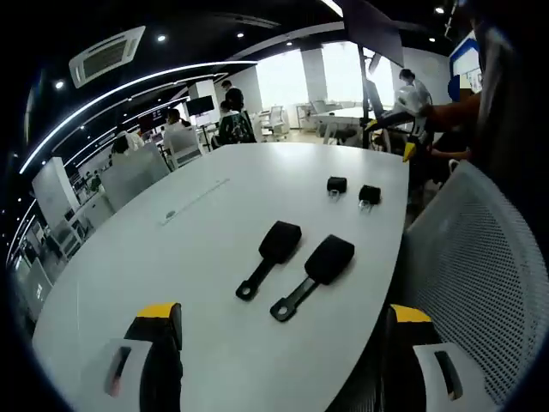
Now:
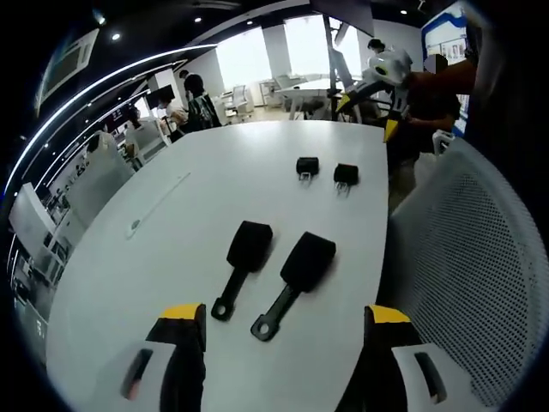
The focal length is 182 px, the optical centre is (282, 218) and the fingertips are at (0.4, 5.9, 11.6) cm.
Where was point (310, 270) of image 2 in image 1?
[330, 266]
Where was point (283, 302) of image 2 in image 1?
[303, 290]
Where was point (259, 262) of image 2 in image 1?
[286, 255]
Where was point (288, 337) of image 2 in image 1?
[304, 320]
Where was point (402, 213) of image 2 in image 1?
[415, 227]
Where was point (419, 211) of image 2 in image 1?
[429, 224]
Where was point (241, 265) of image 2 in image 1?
[270, 257]
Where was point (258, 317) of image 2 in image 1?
[279, 300]
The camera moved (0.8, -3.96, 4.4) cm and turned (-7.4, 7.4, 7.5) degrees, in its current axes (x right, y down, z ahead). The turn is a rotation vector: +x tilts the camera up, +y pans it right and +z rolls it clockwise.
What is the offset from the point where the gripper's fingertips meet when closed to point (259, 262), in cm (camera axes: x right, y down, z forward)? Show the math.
Same point in image 1: (286, 255)
Lens distortion: small
Without the rotation = (286, 255) rotated by (7.4, -7.4, -7.5) degrees = (266, 232)
Shift in y = 232 - 262 = -30 px
Pixels from centre = 232 - 218 = 14 px
Depth = (focal length · move down - pixels from centre · move ahead) / shift = (182 · (-3.96) - 14 · 4.4) / (-30) = (-720.72 - 61.6) / (-30) = -782.32 / (-30) = 26.1 cm
Right of the camera ≈ -3.4 cm
Down from the camera ≈ 6.5 cm
Offset = (right, down, depth) - fingertips = (-3.4, 6.5, 26.1) - (0.4, 5.9, 11.6) = (-3.8, 0.6, 14.5) cm
Is that point where the fingertips would close? no
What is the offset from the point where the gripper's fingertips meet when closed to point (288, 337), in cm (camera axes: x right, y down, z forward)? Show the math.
Same point in image 1: (304, 320)
Lens distortion: too large to triangulate
Depth by eye ≈ 18.6 cm
Right of the camera ≈ 0.8 cm
Down from the camera ≈ 14.4 cm
Offset = (right, down, depth) - fingertips = (0.8, 14.4, 18.6) - (0.4, 5.9, 11.6) = (0.4, 8.5, 7.0) cm
Is that point where the fingertips would close? no
